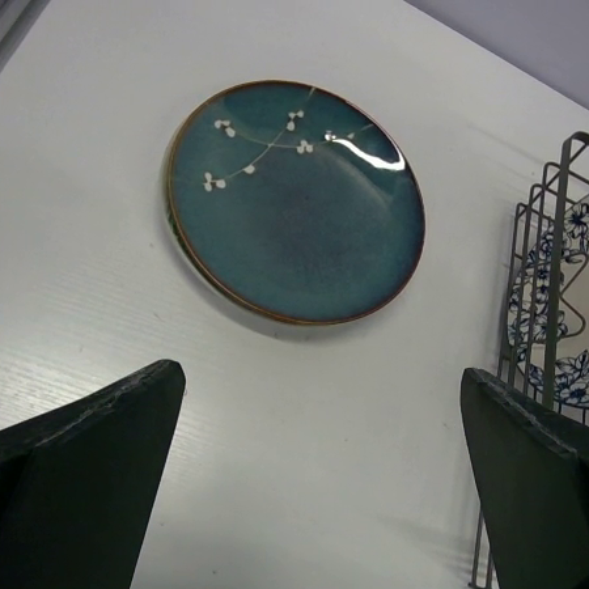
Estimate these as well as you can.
<question>Width of the teal plate please. In centimeters, please. Reply in plain English.</question>
<answer>Roughly 21.6 cm.</answer>
